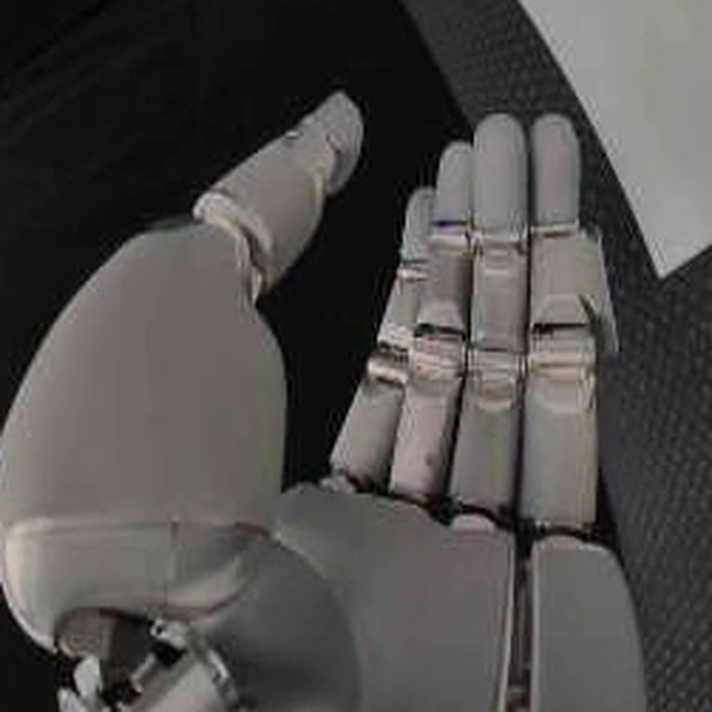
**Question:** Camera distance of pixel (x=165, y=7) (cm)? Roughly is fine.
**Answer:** 73 cm

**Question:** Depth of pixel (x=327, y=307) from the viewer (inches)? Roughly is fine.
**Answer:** 22 in

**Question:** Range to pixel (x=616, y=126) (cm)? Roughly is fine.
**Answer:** 14 cm

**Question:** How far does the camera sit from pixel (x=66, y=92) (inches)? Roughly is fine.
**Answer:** 27 in

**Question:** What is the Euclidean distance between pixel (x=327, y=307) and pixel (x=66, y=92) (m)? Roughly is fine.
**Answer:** 0.82 m

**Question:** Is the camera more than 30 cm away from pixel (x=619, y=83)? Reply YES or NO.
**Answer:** NO

